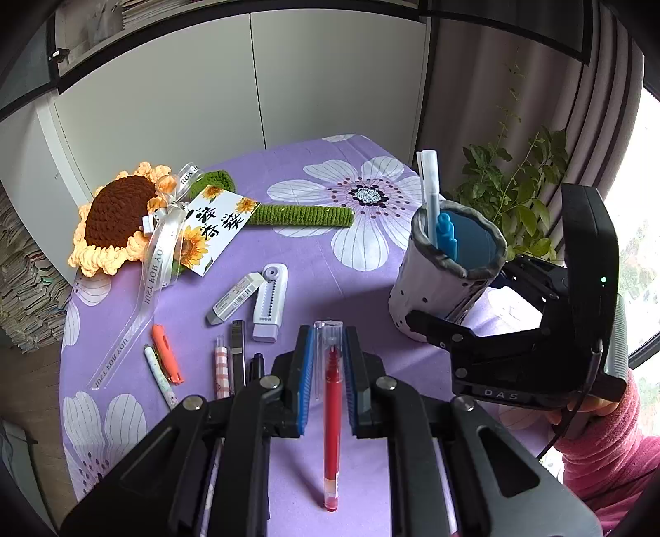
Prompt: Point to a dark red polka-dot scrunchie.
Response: Not in the image

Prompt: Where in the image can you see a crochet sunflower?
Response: x=120, y=217

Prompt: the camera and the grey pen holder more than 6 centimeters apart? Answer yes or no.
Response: Yes

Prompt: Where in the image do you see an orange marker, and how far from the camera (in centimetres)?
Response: x=166, y=346, 19 centimeters

